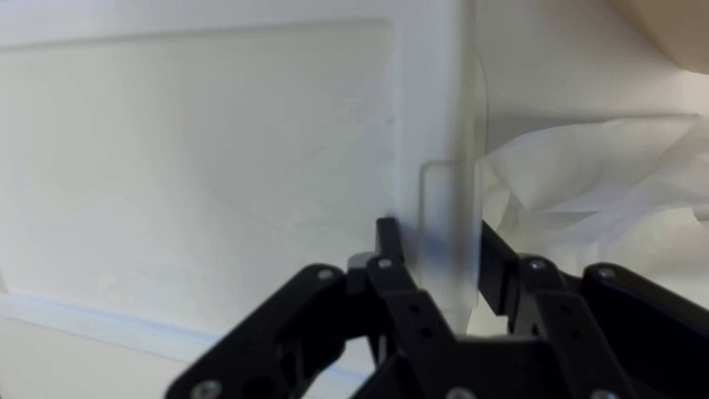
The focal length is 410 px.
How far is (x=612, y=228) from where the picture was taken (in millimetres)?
182

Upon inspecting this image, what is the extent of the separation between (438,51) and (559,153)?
12.2 centimetres

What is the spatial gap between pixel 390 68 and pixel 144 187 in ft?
0.505

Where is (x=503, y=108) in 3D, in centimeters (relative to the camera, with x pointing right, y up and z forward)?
(8.9, 5.6, 24.8)

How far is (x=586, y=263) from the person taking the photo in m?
0.185

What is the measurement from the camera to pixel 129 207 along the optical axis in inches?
9.05

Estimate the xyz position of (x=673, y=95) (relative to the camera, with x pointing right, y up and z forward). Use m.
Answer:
(0.171, 0.058, 0.220)

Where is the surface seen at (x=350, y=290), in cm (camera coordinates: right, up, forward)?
(-0.2, -2.7, 12.0)

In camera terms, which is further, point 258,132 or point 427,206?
point 258,132

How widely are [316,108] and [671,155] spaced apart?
193 mm

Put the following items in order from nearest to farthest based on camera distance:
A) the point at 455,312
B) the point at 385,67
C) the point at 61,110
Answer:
the point at 385,67 < the point at 455,312 < the point at 61,110

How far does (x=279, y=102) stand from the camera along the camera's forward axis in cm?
16.2

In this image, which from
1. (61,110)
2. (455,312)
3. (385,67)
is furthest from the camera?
(61,110)

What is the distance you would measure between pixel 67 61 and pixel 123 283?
5.25 inches

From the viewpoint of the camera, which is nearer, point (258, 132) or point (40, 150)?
point (258, 132)

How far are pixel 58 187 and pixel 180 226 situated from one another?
0.311ft

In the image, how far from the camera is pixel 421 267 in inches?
6.33

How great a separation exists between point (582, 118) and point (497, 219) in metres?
0.080

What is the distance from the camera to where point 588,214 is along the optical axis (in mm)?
196

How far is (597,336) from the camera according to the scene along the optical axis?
0.288ft

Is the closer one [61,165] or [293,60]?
[293,60]

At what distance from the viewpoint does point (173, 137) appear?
19.8cm

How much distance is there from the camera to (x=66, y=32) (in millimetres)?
201
